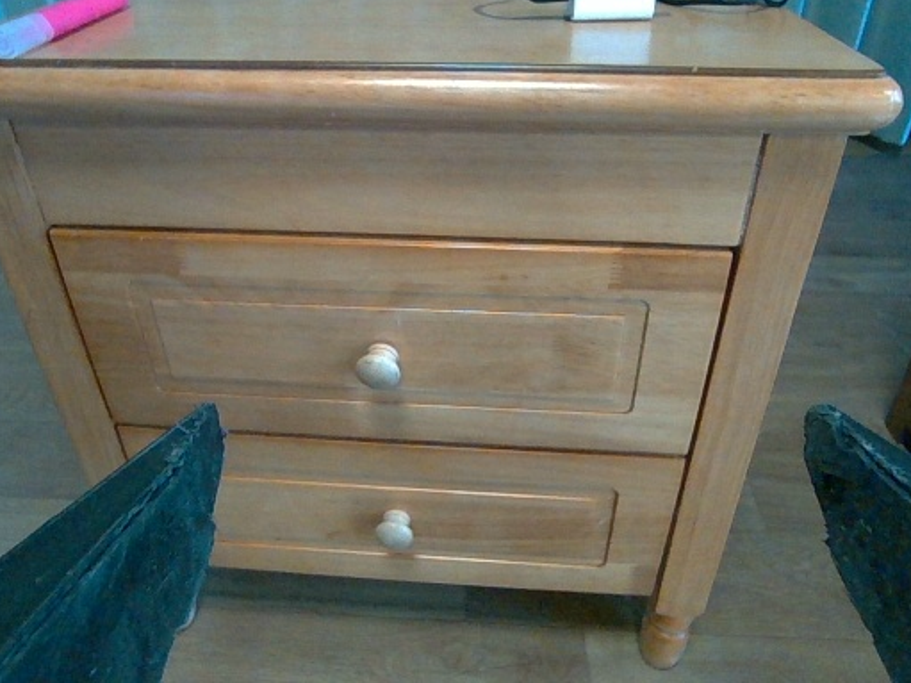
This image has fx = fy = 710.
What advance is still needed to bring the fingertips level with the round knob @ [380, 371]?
245 millimeters

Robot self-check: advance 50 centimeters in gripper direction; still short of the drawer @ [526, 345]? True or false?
false

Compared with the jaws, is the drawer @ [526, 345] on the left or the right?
right

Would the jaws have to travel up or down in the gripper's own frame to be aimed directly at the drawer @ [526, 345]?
down

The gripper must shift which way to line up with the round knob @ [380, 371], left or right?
left

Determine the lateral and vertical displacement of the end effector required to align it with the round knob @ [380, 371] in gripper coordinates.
45 millimeters to the left, 187 millimeters down

